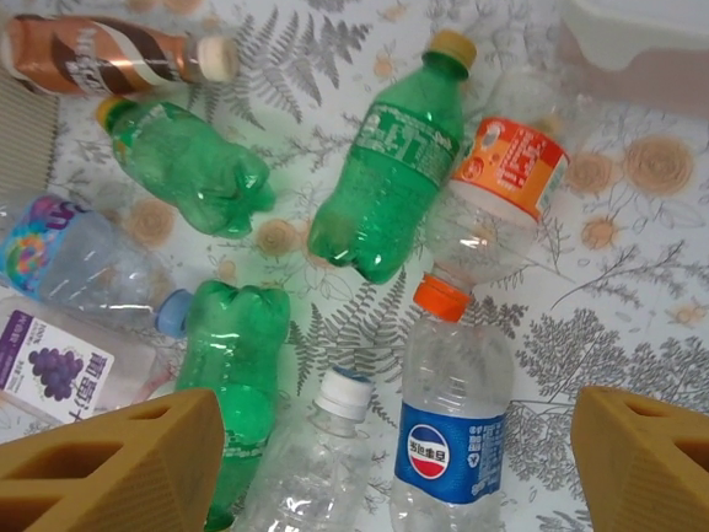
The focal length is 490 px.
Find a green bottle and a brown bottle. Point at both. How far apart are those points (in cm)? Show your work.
Green bottle: at (402, 154), depth ~ 27.2 cm
Brown bottle: at (100, 55), depth ~ 34.2 cm
Gap across the image ~ 23.0 cm
Depth gap = 34.2 - 27.2 = 7.0 cm
Straight-line distance = sqrt(gap across the image**2 + depth gap**2) = sqrt(23.0**2 + 7.0**2) = 24.0 cm
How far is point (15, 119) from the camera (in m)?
0.369
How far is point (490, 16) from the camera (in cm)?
33.9
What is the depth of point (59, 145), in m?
0.402
